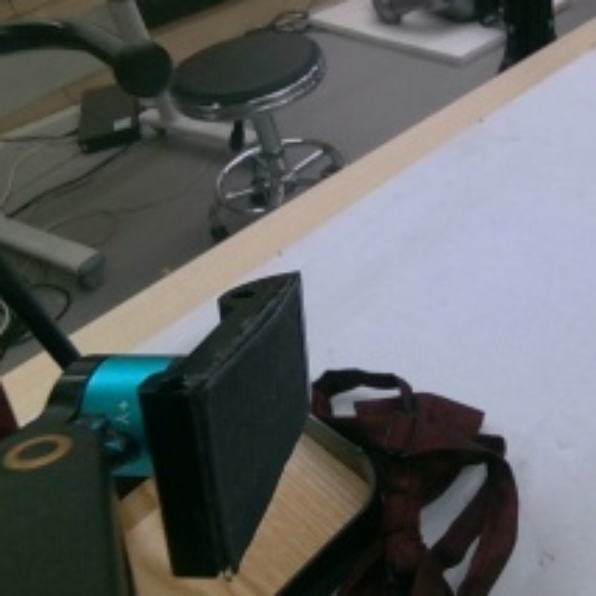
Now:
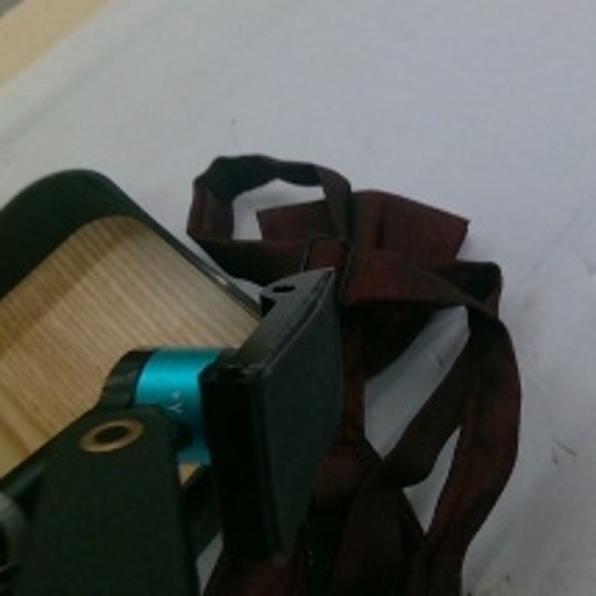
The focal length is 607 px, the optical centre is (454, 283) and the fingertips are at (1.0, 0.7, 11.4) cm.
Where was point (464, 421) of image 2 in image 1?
[484, 526]
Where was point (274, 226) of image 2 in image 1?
[366, 409]
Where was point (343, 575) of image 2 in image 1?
out of view
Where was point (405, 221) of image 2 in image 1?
[445, 410]
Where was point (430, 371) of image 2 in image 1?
[461, 504]
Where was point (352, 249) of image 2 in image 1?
[418, 421]
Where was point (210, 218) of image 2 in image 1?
[321, 406]
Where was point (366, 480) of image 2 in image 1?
[423, 559]
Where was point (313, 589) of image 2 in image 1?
out of view
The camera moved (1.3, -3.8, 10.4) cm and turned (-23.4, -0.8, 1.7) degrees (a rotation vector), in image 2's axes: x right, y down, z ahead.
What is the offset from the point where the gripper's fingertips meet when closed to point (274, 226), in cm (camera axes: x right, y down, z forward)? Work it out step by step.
Match in image 1: (366, 409)
Lens distortion: small
Corrected for the turn = (366, 409) rotated by (23.4, 0.8, -1.7) degrees = (375, 160)
Parallax in x = 375 - 274 = 101 px
Pixels from centre = 375 - 454 = -79 px
Depth = (focal length · move right - pixels from centre · move ahead) / parallax = (607 · 1.3 - (-79) · 10.4) / 101 = (789.1 - (-821.6)) / 101 = 1610.7 / 101 = 15.9 cm
Right of the camera = (x - centre x) · depth / focal length = (274 - 454) · 15.9 / 607 = -4.7 cm
Down from the camera = (y - centre y) · depth / focal length = (226 - 283) · 15.9 / 607 = -1.5 cm
From the fingertips = (right, down, depth) - fingertips = (-4.7, -1.5, 15.9) - (1.0, 0.7, 11.4) = (-5.7, -2.2, 4.5) cm
Between the fingers? no
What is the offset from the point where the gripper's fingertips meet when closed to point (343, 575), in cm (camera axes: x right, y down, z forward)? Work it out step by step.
Match in image 1: out of view, so can't triangulate
Estimated depth ≈ 11.1 cm
Right of the camera = (x - centre x) · depth / focal length = (343 - 454) · 11.1 / 607 = -2.0 cm
Down from the camera = (y - centre y) · depth / focal length = (575 - 283) · 11.1 / 607 = 5.3 cm
From the fingertips = (right, down, depth) - fingertips = (-2.0, 5.3, 11.1) - (1.0, 0.7, 11.4) = (-3.0, 4.6, -0.3) cm
Between the fingers? no
